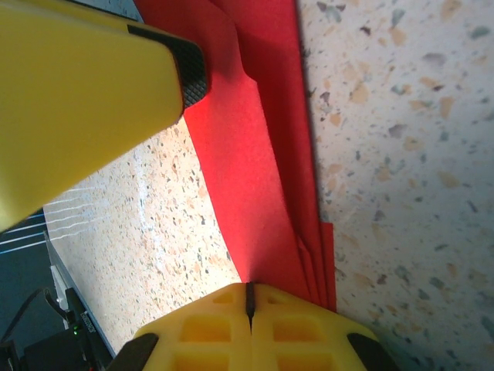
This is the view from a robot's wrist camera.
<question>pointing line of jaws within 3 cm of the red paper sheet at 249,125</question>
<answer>no</answer>
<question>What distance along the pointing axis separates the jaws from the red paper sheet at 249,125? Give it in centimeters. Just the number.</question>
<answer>1.0</answer>
